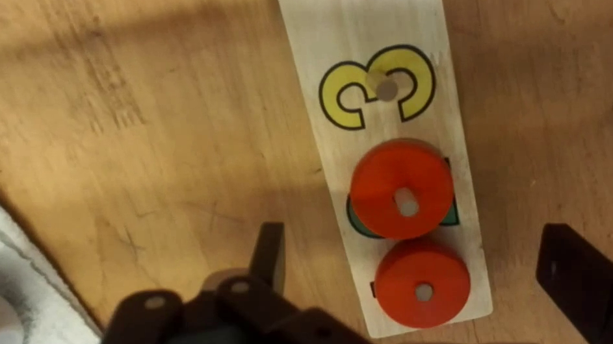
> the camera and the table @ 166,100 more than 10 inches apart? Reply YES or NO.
NO
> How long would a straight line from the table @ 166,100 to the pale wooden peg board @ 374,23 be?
It's about 3.3 inches.
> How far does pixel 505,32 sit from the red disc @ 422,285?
Roughly 3.9 inches.
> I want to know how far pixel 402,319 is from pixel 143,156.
4.8 inches
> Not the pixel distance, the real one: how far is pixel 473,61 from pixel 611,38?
Approximately 2.0 inches.
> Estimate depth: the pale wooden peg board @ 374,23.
Maybe 6.7 inches.
